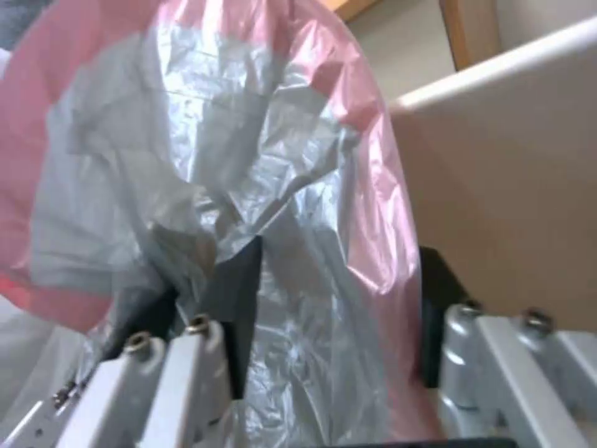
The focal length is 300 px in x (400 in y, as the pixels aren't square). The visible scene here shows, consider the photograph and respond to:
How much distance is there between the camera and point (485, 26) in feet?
1.29

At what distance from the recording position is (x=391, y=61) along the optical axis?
30.8cm

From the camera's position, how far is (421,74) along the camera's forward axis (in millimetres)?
303

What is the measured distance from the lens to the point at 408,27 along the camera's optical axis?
28.4cm

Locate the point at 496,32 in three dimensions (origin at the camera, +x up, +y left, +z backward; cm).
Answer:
(23.8, -32.4, -49.4)

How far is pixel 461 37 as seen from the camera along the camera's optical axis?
0.906 feet

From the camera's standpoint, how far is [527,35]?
52.4 cm

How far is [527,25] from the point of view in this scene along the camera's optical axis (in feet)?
1.70

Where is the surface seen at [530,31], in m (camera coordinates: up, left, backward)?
(0.252, -0.401, -0.520)

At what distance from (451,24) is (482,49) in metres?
0.12

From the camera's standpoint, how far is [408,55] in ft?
0.98

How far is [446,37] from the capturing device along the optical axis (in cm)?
27.7

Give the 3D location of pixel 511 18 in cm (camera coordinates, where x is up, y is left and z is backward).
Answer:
(26.9, -36.8, -52.1)
